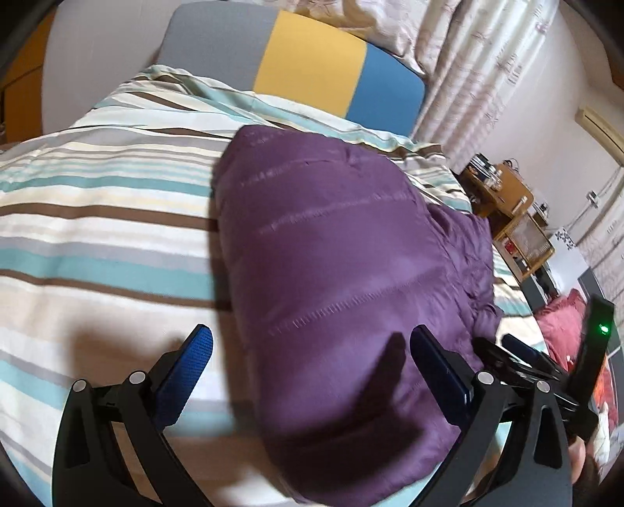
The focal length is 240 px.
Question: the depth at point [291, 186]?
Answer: 17.2 cm

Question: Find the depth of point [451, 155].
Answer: 123.3 cm

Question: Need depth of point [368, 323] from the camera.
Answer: 12.1 cm

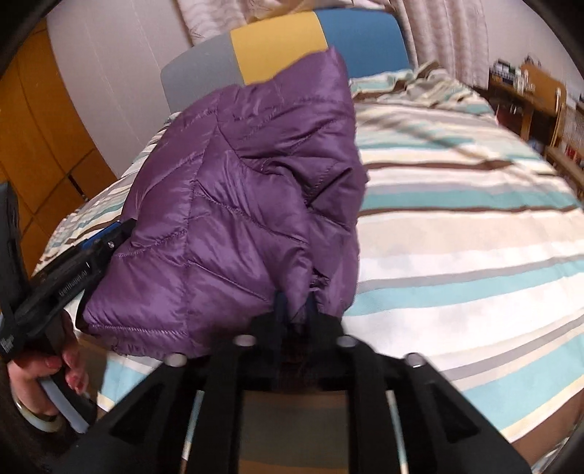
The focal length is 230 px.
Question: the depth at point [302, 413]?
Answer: 11.2 cm

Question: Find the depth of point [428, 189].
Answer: 22.0 cm

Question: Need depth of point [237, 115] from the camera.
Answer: 15.2 cm

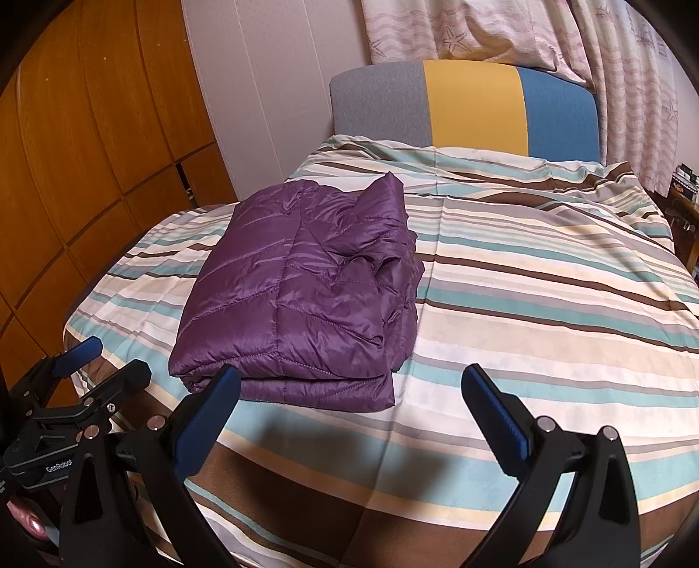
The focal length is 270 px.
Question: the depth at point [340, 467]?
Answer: 17.8 cm

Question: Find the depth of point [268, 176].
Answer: 157.1 cm

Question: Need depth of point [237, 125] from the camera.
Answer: 134.4 cm

